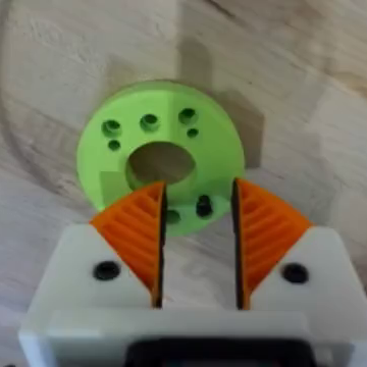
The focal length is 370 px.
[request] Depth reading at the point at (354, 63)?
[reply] ~0.188 meters
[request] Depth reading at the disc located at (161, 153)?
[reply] ~0.211 meters
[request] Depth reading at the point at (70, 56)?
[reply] ~0.186 meters
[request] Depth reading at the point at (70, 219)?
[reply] ~0.237 meters
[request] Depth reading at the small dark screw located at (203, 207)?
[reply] ~0.213 meters
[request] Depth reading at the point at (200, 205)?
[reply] ~0.213 meters
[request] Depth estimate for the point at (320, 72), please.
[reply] ~0.190 meters
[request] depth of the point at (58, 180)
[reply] ~0.222 meters
